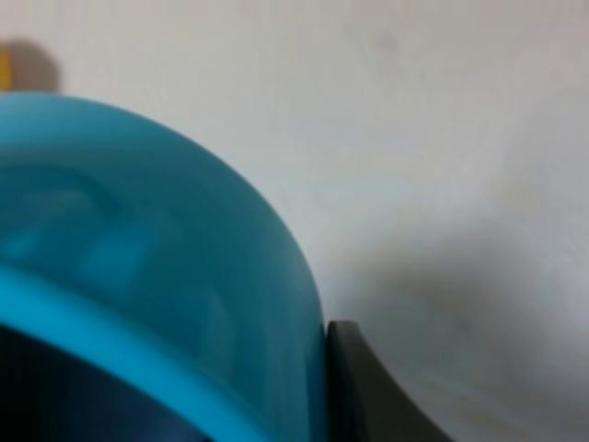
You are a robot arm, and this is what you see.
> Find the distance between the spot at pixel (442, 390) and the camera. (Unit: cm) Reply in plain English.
It's roughly 28.6 cm from the lens.
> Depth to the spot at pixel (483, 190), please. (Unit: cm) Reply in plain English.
Roughly 27.3 cm from the viewpoint.
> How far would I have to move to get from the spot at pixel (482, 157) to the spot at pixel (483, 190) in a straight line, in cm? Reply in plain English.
Close to 1.6 cm.
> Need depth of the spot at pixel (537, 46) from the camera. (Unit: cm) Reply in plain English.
The spot at pixel (537, 46) sits about 26.3 cm away.
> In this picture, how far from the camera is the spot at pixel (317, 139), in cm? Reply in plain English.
Looks like 28.4 cm.
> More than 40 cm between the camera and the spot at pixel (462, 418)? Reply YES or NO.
NO
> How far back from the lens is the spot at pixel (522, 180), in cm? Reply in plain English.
27.0 cm from the camera.
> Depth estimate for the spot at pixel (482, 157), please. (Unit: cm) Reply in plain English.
Depth: 27.2 cm.
